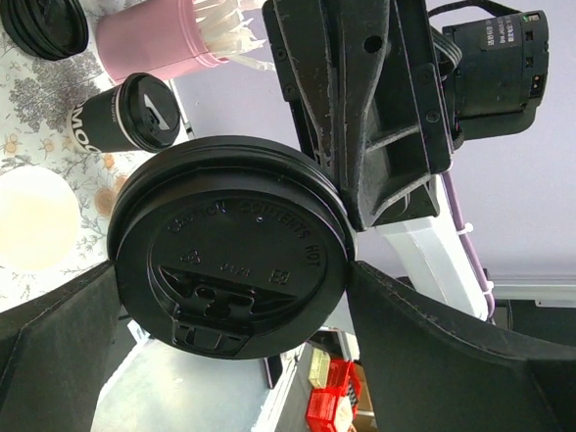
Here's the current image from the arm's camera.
Is the black lid seen at <231, 246> narrower than 20 cm or not? Return JSON. -> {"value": true}
For the black lid seen at <231, 246> to reach the pink stirrer cup seen at <153, 35>, which depth direction relative to the camera is needed: farther or closer? Return JSON. -> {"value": "farther"}
